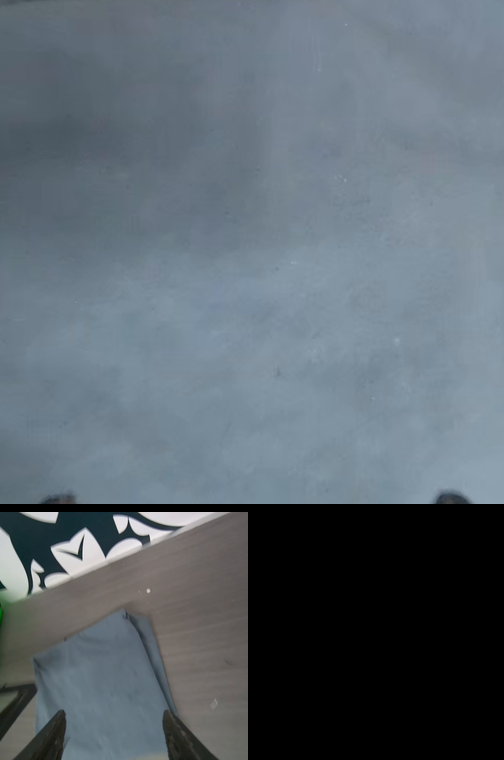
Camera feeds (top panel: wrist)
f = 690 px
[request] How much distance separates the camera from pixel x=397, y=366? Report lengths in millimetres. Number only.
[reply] 182
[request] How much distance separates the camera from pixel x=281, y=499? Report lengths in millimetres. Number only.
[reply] 170
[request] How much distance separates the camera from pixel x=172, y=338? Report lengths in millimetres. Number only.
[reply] 161
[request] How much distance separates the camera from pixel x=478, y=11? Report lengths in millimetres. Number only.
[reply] 191
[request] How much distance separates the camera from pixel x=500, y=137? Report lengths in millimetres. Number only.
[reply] 199
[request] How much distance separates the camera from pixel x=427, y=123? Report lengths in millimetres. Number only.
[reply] 188
